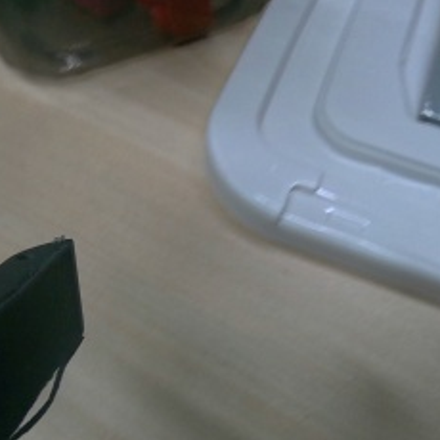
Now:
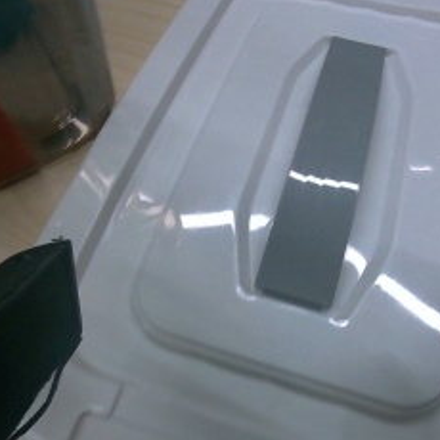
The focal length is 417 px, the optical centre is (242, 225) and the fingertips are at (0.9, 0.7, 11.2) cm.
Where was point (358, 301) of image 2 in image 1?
out of view
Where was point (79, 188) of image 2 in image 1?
[253, 48]
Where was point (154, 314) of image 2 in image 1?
[339, 124]
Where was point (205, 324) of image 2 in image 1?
[381, 136]
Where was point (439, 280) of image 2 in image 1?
out of view
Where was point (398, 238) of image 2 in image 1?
out of view
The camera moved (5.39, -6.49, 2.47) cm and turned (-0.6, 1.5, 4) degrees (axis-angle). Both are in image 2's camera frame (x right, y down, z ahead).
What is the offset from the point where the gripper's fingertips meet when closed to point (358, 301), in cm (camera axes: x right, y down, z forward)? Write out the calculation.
Same point in image 1: out of view, so can't triangulate
Depth ≈ 12.6 cm
Right of the camera = (x - centre x) * depth / focal length = (358 - 242) * 12.6 / 417 = 3.5 cm
Down from the camera = (y - centre y) * depth / focal length = (301 - 225) * 12.6 / 417 = 2.3 cm
From the fingertips = (right, down, depth) - fingertips = (3.5, 2.3, 12.6) - (0.9, 0.7, 11.2) = (2.6, 1.6, 1.4) cm
Would closing now pinch that exact spot? no
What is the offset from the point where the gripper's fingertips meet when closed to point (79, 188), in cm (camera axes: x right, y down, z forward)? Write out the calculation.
Same point in image 1: (253, 48)
Lens distortion: small
With the camera's turn undone = (253, 48) rotated by (0.6, -1.5, -4) degrees = (230, 43)
Parallax in x = 230 - 79 = 151 px
Pixels from centre = 230 - 242 = -12 px
Depth = (focal length * move right - pixels from centre * move ahead) / parallax = (417 * 5.39 - (-12) * 2.47) / 151 = (2247.63 - (-29.64)) / 151 = 2277.27 / 151 = 15.1 cm
Right of the camera = (x - centre x) * depth / focal length = (79 - 242) * 15.1 / 417 = -5.9 cm
Down from the camera = (y - centre y) * depth / focal length = (188 - 225) * 15.1 / 417 = -1.3 cm
From the fingertips = (right, down, depth) - fingertips = (-5.9, -1.3, 15.1) - (0.9, 0.7, 11.2) = (-6.8, -2.0, 3.9) cm
Would closing now pinch that exact spot? no
